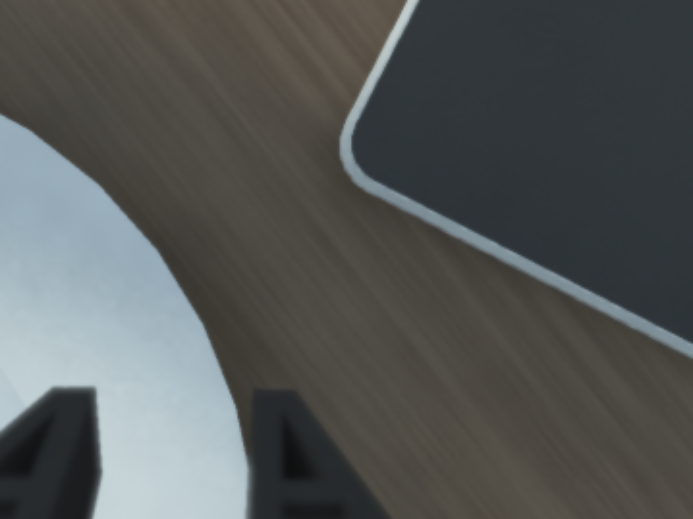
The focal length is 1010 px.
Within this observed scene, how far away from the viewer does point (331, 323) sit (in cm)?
20.8

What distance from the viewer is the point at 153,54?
0.676 feet

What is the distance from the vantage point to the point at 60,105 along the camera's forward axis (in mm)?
205

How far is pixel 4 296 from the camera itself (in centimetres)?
19.5

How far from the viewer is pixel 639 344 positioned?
0.211 m

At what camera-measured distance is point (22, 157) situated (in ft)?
0.611

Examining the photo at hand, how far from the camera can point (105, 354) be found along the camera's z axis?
193 millimetres

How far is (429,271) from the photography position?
20.9 centimetres
